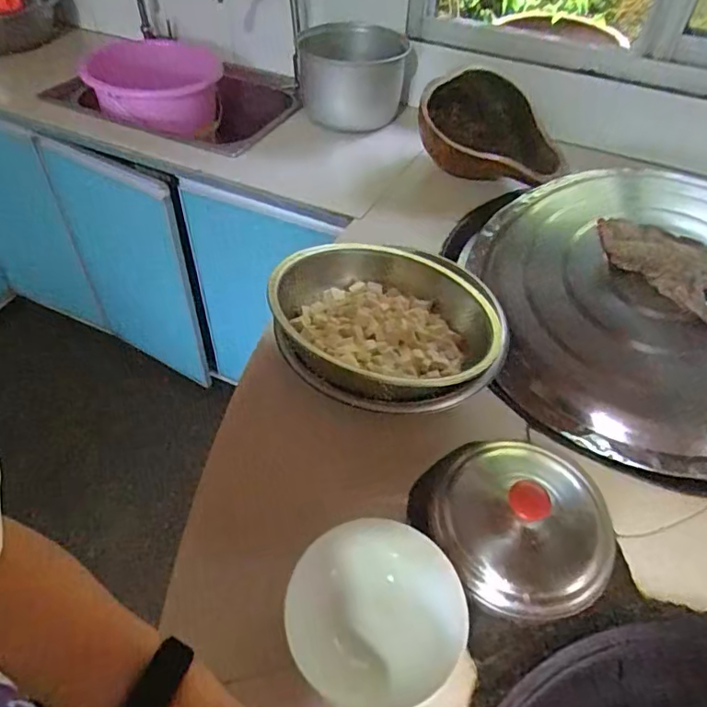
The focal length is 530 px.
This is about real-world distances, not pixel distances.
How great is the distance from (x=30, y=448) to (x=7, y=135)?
800 millimetres

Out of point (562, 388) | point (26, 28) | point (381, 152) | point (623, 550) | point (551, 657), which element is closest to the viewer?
point (551, 657)

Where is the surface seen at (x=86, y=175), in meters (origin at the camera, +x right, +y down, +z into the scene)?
(-0.623, -0.416, 1.228)

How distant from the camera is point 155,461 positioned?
5.035ft

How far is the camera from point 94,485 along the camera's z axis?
147.3 centimetres

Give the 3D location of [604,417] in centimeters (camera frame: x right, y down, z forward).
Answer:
(30.7, 7.7, 65.3)

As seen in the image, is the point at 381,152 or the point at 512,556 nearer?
the point at 512,556

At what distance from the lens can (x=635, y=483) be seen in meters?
0.604

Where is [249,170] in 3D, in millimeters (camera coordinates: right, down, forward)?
(-211, -370, 1062)

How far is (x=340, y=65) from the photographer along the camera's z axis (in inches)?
39.61

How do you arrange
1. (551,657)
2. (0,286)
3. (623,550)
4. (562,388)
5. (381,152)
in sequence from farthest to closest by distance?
1. (0,286)
2. (381,152)
3. (562,388)
4. (623,550)
5. (551,657)

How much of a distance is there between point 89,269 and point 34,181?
29.1cm

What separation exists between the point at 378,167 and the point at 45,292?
115.2cm

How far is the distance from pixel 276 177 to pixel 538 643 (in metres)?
0.921

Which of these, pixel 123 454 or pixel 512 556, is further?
pixel 123 454

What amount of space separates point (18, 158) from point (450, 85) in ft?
3.346

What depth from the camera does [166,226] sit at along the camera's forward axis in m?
1.271

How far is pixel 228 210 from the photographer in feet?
3.698

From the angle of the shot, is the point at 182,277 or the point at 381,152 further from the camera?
the point at 182,277

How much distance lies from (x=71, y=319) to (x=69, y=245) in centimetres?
30.0

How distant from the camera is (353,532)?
0.495 meters

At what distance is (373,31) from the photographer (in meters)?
1.157

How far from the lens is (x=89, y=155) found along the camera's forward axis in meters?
1.165
